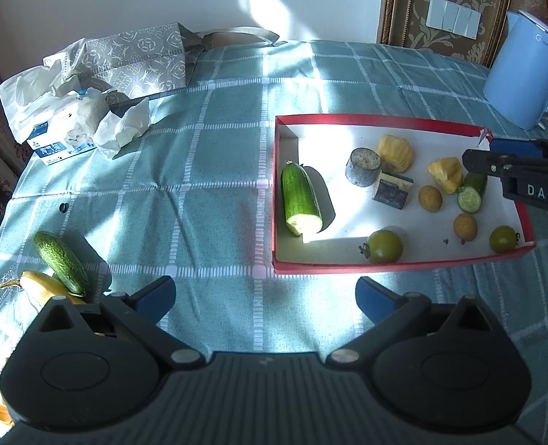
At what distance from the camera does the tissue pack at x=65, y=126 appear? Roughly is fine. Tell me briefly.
Roughly 30 cm from the viewpoint.

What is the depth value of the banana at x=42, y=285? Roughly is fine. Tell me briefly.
That's 21 cm.

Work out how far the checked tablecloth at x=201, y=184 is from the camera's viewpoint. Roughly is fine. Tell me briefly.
Roughly 31 cm from the viewpoint.

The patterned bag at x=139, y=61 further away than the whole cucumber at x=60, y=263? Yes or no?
yes

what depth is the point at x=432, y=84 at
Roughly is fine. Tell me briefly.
The point at x=432, y=84 sits about 41 cm away.

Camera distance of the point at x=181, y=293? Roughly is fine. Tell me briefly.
The point at x=181, y=293 sits about 24 cm away.

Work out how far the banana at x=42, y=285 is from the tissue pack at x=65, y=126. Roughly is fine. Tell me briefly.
That's roughly 24 cm.

